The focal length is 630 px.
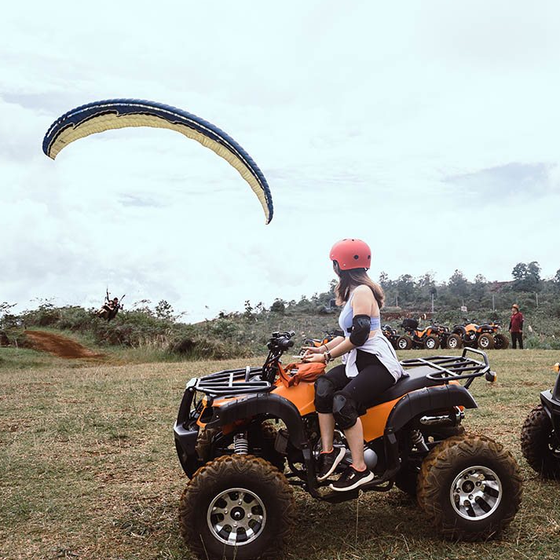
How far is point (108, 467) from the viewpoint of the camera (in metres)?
6.68

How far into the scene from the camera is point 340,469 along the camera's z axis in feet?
14.9

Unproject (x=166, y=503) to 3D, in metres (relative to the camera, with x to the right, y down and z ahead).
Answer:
(-0.98, 1.94, 5.49)

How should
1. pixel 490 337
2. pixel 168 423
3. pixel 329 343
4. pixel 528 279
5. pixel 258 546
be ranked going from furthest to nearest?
pixel 528 279 > pixel 490 337 > pixel 168 423 > pixel 329 343 > pixel 258 546

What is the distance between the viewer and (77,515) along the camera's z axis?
5.27 m

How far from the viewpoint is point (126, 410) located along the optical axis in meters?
9.64

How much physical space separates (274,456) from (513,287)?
157 ft

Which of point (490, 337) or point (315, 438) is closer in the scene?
point (315, 438)

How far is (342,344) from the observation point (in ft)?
14.5

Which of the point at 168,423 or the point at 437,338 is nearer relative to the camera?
the point at 168,423

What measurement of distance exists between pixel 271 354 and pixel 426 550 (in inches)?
67.7

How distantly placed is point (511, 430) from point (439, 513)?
3.70 m

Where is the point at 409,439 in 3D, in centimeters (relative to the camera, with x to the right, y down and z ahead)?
(98, 120, 479)

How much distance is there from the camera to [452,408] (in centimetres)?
484

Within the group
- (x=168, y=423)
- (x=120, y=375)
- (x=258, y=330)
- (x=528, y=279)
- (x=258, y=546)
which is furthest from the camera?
(x=528, y=279)

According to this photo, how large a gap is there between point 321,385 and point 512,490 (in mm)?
1542

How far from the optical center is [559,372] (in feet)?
18.9

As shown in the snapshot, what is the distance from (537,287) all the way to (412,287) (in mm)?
9633

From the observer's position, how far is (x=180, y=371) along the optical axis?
14.8m

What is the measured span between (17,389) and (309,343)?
8.59 meters

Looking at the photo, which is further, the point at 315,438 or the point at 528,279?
the point at 528,279

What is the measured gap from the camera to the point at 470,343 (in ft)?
74.2

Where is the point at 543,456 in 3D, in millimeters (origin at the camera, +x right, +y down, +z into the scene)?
(2426, 1631, 5885)
